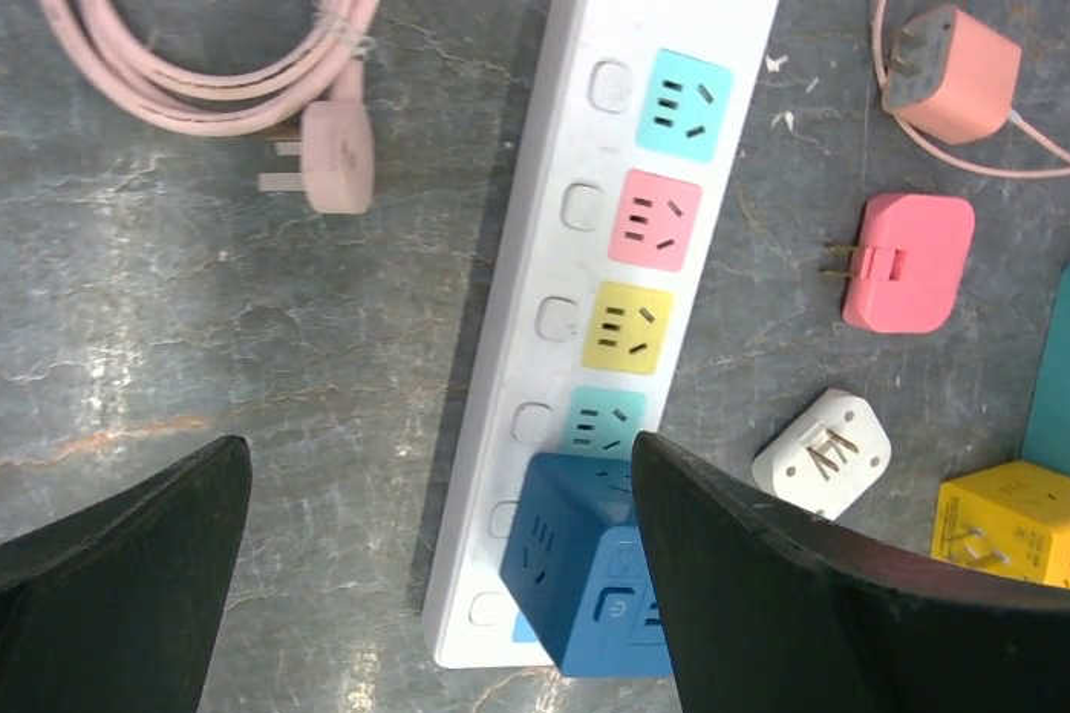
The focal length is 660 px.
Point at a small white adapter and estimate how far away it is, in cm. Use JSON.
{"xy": [816, 467], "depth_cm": 32.7}
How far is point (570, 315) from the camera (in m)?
0.249
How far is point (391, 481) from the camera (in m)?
0.282
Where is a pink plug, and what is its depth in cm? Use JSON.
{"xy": [916, 233], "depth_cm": 30.4}
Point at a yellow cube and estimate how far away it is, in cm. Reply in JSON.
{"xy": [1011, 508], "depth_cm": 34.7}
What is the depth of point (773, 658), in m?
0.087
